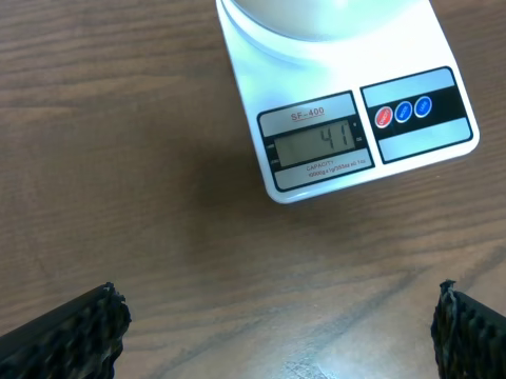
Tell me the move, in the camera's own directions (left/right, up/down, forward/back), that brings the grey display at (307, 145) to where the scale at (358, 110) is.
right: 3.5 cm; up: 2.5 cm; forward: 0.4 cm
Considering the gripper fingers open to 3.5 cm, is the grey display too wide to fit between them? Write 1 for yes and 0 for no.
0
